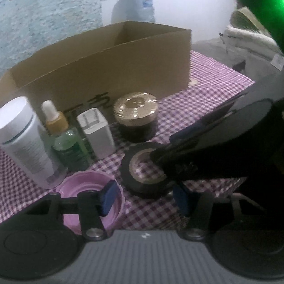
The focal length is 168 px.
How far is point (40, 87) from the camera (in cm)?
14.6
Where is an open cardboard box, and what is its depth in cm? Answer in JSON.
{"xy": [102, 66], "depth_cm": 17.7}
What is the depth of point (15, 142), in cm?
11.8
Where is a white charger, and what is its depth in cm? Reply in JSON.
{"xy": [97, 133], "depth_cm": 17.7}
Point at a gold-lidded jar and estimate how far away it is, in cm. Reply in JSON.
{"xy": [135, 116], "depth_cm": 18.8}
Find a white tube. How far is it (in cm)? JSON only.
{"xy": [22, 138], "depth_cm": 12.3}
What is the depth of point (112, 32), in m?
0.337
